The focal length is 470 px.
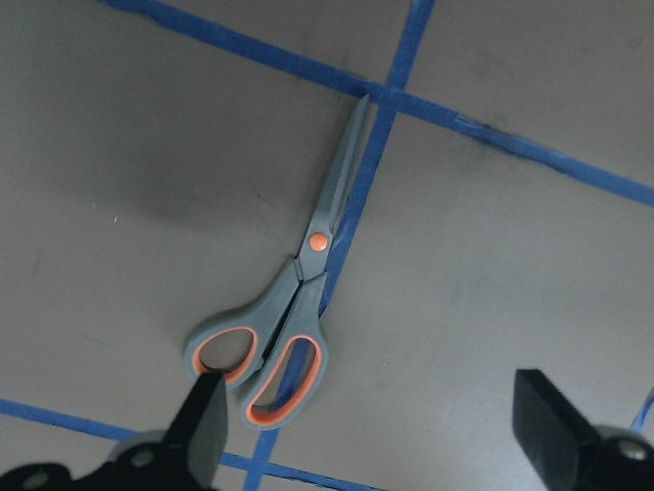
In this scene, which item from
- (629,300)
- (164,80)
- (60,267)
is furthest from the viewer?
(629,300)

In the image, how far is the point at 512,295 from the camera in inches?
11.12

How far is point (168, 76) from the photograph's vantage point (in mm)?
239

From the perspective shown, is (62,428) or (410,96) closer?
(410,96)

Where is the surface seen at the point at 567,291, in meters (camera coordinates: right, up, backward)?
(0.142, -0.028, -0.284)

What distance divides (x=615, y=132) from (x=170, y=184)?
0.25 metres

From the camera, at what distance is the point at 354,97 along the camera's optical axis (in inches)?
9.78

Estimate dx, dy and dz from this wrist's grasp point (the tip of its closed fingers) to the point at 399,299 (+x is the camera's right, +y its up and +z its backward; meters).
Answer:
(0.028, 0.026, -0.119)

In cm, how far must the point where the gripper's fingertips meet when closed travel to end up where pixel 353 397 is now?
14.0

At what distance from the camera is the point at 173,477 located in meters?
0.10

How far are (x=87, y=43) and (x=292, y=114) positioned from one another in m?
0.11

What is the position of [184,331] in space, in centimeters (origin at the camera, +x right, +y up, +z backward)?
(-8.5, -5.1, -27.5)

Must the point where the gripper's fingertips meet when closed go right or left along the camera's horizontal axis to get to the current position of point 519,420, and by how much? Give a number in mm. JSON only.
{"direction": "right", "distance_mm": 45}

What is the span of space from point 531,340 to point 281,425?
162mm

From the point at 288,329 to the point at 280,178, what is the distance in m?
0.09

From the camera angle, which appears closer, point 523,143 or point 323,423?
point 523,143

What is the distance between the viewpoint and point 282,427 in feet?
0.97

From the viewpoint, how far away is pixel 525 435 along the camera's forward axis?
0.455ft

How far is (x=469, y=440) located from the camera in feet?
1.01

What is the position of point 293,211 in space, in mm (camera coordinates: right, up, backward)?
(-21, 18, -262)

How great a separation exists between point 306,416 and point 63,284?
0.16 m

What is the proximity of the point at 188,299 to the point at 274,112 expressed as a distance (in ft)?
0.38

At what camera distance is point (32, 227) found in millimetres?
255

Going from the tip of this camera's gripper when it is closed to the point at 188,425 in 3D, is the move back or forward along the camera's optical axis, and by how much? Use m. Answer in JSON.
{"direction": "back", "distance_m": 0.044}

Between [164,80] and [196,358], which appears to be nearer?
[164,80]

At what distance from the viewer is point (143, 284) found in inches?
10.50

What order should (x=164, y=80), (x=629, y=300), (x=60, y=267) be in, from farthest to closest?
(x=629, y=300), (x=60, y=267), (x=164, y=80)
